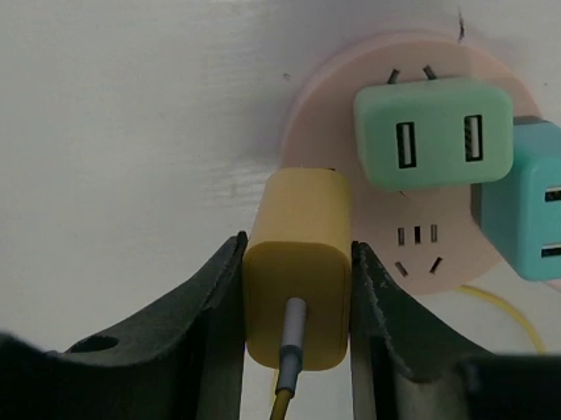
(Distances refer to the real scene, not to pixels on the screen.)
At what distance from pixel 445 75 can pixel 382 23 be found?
3.8 centimetres

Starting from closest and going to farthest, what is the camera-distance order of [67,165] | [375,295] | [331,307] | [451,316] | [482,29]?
1. [375,295]
2. [331,307]
3. [482,29]
4. [67,165]
5. [451,316]

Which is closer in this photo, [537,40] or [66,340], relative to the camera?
[537,40]

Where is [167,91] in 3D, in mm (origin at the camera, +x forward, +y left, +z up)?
(207, 44, 47)

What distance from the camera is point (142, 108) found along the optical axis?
0.690 feet

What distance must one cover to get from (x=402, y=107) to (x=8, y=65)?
0.159 m

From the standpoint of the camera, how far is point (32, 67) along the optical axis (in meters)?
0.206

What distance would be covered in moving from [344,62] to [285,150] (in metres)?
0.037

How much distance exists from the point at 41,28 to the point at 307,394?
0.667 feet

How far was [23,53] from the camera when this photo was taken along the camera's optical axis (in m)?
0.204

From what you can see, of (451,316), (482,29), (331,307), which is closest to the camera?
(331,307)

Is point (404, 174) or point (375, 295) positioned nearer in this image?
point (375, 295)

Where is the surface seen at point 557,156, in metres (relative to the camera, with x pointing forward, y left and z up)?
(0.135, -0.077, 0.015)

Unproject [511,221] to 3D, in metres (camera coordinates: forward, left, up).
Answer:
(0.150, -0.070, -0.004)

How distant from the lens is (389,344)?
0.252ft

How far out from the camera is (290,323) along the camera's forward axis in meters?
0.123

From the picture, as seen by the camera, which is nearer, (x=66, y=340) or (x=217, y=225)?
(x=217, y=225)

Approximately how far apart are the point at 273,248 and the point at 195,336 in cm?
4.2

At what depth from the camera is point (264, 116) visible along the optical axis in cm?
20.9

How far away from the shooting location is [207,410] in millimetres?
87

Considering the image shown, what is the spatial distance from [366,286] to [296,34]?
12.2 centimetres

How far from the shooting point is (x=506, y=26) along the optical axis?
190 millimetres

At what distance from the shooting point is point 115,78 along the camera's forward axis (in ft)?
0.677
